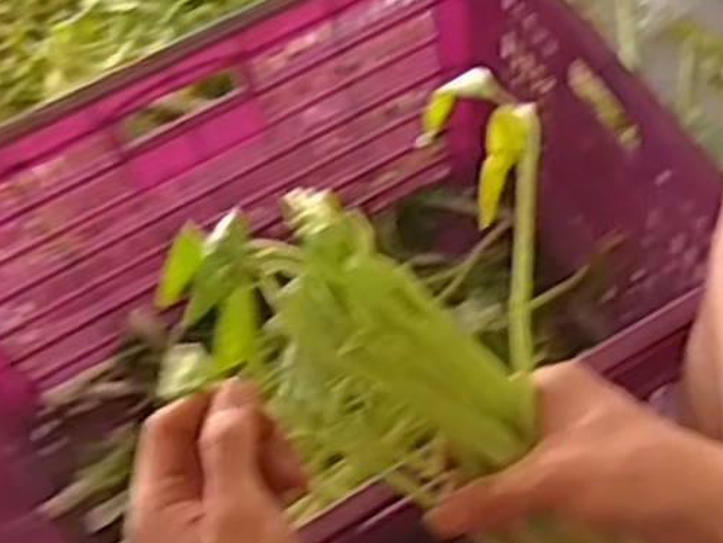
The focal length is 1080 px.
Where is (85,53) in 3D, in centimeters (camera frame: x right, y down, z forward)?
(-30.5, -24.2, 124.3)

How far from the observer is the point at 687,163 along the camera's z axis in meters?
0.799

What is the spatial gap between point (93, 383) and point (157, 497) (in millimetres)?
703

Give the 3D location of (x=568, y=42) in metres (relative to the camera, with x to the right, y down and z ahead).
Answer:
(0.170, -0.187, 0.876)

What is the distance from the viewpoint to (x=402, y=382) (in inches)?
20.17

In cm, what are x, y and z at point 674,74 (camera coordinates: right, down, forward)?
(38.7, -24.3, 130.9)

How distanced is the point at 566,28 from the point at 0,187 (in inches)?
18.51

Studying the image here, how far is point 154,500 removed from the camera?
0.472m

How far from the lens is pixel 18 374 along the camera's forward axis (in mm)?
1105

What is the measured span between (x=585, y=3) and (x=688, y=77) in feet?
0.530

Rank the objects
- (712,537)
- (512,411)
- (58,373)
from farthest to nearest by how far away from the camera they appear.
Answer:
(58,373) > (512,411) > (712,537)

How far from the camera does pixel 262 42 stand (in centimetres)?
89.6

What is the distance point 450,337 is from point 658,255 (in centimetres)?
46.6

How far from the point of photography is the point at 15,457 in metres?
1.093

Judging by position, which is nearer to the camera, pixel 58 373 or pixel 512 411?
pixel 512 411

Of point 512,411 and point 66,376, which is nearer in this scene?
point 512,411

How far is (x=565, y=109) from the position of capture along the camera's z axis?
94.2 cm

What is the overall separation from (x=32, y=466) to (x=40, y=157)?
37.8 centimetres

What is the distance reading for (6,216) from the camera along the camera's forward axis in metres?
0.932

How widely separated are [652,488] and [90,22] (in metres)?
0.984

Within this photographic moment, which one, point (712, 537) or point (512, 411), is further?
point (512, 411)

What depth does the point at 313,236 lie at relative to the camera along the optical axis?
541mm

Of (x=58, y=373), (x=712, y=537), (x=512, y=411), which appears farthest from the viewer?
(x=58, y=373)
